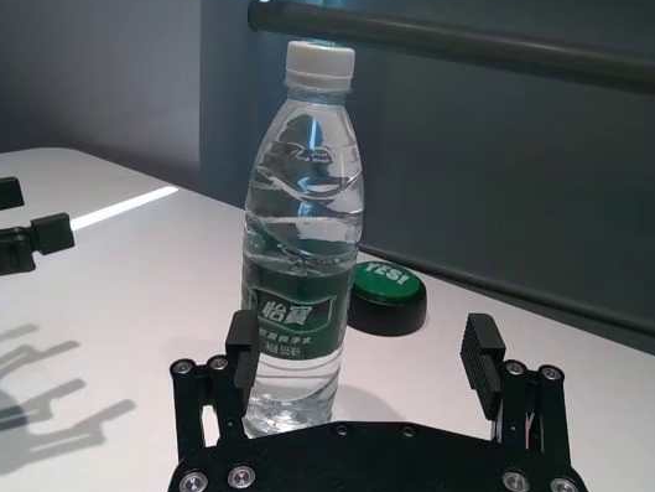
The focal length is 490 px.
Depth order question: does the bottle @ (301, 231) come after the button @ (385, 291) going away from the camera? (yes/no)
no
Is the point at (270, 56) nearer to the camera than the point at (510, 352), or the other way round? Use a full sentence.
The nearer to the camera, of the point at (510, 352) and the point at (270, 56), is the point at (510, 352).
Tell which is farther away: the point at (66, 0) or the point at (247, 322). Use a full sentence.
Of the two, the point at (66, 0) and the point at (247, 322), the farther is the point at (66, 0).
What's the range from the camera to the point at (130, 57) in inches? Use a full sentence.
The picture puts the point at (130, 57) at a depth of 27.4 inches.
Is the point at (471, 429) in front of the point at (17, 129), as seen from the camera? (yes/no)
yes
